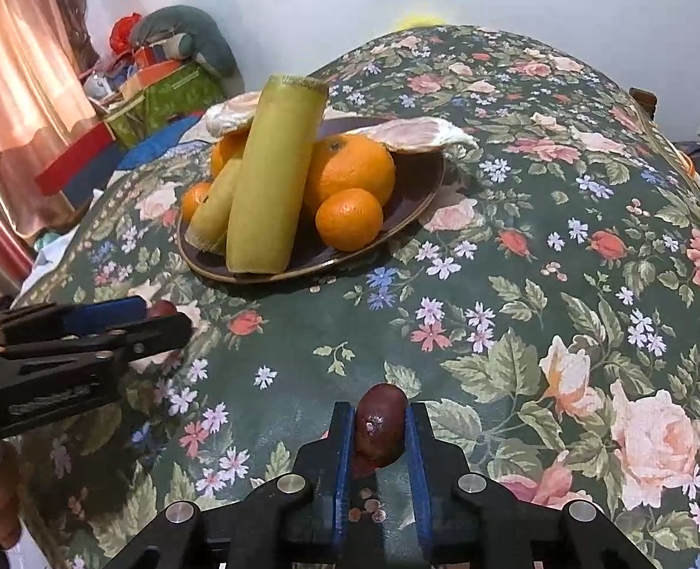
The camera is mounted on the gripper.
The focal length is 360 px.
How far from the spot at (x=407, y=58) is the spot at (x=602, y=469), in centimetres? No need to be exact.
=> About 55 cm apart.
At what distance from the camera does the spot at (x=407, y=58) appear, in centimetres? No need to be exact.
=> The camera is 46 cm from the spot at (x=407, y=58).
Depth order question: does the spot at (x=457, y=81) come after the spot at (x=207, y=526) going away from the camera?
=> Yes.
